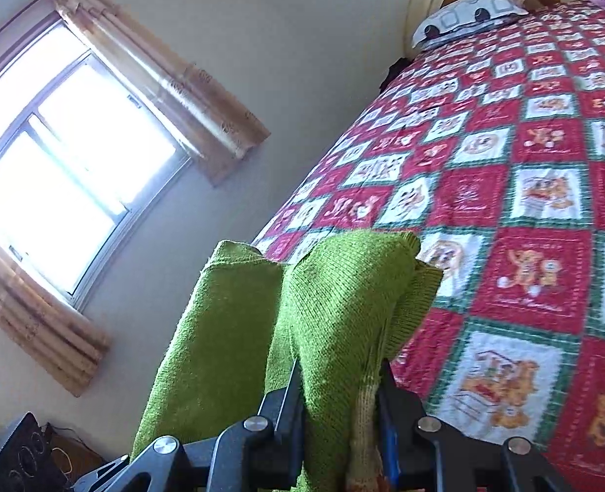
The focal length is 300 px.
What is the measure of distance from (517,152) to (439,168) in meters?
0.116

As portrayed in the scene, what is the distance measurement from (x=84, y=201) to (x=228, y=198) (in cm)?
76.4

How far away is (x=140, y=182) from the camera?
1357 mm

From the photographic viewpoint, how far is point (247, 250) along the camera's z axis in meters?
0.269

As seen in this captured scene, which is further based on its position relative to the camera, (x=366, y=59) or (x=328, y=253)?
(x=366, y=59)

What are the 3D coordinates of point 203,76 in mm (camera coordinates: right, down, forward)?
(-519, -875, 1311)

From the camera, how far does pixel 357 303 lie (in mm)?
99

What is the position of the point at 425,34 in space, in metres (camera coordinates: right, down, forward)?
(0.521, -1.016, 1.068)

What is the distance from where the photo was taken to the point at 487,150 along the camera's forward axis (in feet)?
1.024

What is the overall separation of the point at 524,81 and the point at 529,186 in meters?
0.334

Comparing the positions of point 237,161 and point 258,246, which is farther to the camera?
point 237,161

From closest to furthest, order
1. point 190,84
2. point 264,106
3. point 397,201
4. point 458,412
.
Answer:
point 458,412 → point 397,201 → point 190,84 → point 264,106

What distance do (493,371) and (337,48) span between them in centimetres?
223.3

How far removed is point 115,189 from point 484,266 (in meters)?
1.553

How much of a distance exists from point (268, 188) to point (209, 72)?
2.425 ft

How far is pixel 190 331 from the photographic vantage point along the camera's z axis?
0.200m

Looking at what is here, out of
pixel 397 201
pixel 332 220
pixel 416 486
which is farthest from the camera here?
pixel 332 220

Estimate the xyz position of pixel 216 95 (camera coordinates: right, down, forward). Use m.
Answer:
(-0.441, -0.761, 1.348)

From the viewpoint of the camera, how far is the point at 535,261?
7.34 inches

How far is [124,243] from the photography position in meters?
1.264

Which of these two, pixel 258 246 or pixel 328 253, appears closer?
pixel 328 253

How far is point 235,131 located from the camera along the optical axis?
4.341ft

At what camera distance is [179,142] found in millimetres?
1371
